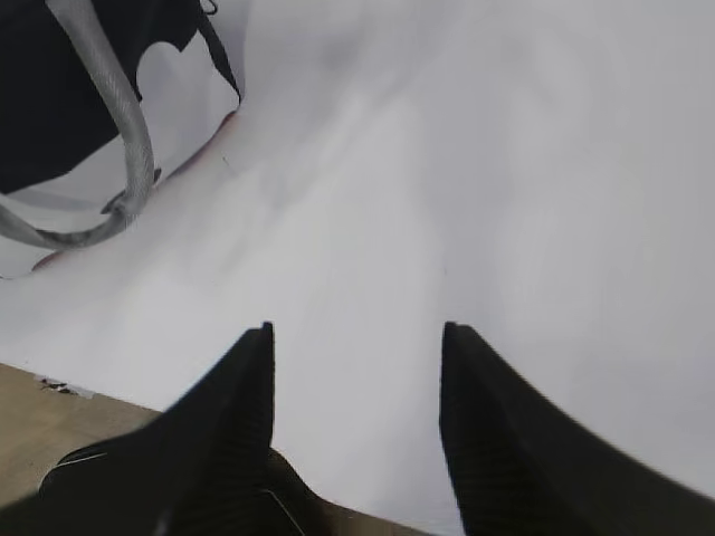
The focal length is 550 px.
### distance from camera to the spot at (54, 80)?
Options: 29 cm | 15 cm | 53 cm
29 cm

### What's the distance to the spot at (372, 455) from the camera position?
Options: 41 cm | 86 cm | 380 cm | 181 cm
41 cm

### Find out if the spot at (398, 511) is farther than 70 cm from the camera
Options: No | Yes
No

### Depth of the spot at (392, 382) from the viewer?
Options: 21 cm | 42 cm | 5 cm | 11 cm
42 cm

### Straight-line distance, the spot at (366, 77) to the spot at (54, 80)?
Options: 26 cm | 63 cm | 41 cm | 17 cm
26 cm

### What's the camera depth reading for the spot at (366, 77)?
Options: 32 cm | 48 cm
48 cm

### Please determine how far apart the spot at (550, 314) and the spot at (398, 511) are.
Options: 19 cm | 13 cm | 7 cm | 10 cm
19 cm

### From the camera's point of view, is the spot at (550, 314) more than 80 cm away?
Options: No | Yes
No

